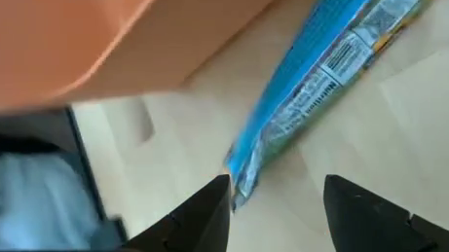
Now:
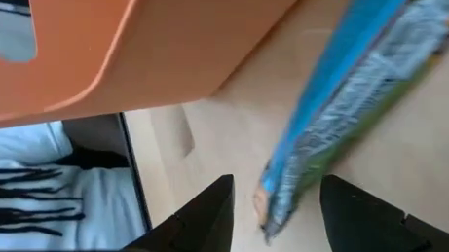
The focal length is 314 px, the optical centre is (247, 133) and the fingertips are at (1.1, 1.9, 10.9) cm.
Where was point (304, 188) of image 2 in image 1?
[264, 168]
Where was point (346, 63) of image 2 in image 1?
[302, 71]
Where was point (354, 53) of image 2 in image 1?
[308, 63]
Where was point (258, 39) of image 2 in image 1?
[225, 40]
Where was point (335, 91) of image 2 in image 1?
[295, 92]
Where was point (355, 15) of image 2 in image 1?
[308, 33]
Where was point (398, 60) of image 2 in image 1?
[339, 71]
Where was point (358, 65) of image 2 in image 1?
[311, 73]
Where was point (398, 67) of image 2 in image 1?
[339, 76]
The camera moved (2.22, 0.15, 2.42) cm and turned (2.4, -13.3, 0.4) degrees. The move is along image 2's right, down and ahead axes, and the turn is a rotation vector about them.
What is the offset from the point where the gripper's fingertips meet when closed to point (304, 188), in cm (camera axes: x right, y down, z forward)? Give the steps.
Same point in image 1: (264, 168)
Lens distortion: small
Without the rotation = (264, 168) rotated by (-2.4, 13.3, -0.4) degrees = (340, 183)
Parallax in x = 340 - 304 = 36 px
Pixels from centre = 340 - 247 = 93 px
Depth = (focal length * move right - pixels from centre * move ahead) / parallax = (314 * 2.22 - 93 * 2.42) / 36 = (697.08 - 225.06) / 36 = 472.02 / 36 = 13.1 cm
Right of the camera = (x - centre x) * depth / focal length = (304 - 247) * 13.1 / 314 = 2.4 cm
Down from the camera = (y - centre y) * depth / focal length = (188 - 133) * 13.1 / 314 = 2.3 cm
From the fingertips = (right, down, depth) - fingertips = (2.4, 2.3, 13.1) - (1.1, 1.9, 10.9) = (1.3, 0.4, 2.2) cm
Is that point where the fingertips would close? no
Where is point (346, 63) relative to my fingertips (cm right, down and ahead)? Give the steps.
Same point in image 1: (302, 71)
Lens distortion: small
Without the rotation = (302, 71) rotated by (-2.4, 13.3, -0.4) degrees = (381, 80)
Parallax in x = 381 - 346 = 35 px
Pixels from centre = 381 - 247 = 134 px
Depth = (focal length * move right - pixels from centre * move ahead) / parallax = (314 * 2.22 - 134 * 2.42) / 35 = (697.08 - 324.28) / 35 = 372.8 / 35 = 10.7 cm
Right of the camera = (x - centre x) * depth / focal length = (346 - 247) * 10.7 / 314 = 3.4 cm
Down from the camera = (y - centre y) * depth / focal length = (63 - 133) * 10.7 / 314 = -2.4 cm
From the fingertips = (right, down, depth) - fingertips = (3.4, -2.4, 10.7) - (1.1, 1.9, 10.9) = (2.3, -4.3, -0.2) cm
Is that point where the fingertips would close? no
